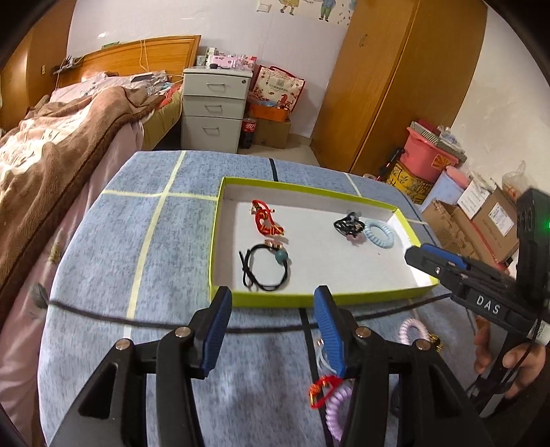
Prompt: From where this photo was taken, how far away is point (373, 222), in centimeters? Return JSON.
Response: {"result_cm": 29.7}

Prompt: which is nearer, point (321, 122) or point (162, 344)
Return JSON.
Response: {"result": "point (162, 344)"}

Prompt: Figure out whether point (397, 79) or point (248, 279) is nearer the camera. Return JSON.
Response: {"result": "point (248, 279)"}

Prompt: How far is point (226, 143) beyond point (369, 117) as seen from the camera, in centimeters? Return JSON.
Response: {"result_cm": 38.2}

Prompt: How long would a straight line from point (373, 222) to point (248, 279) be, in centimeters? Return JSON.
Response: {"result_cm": 21.4}

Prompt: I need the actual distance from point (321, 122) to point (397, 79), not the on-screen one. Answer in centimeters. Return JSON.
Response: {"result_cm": 83.3}

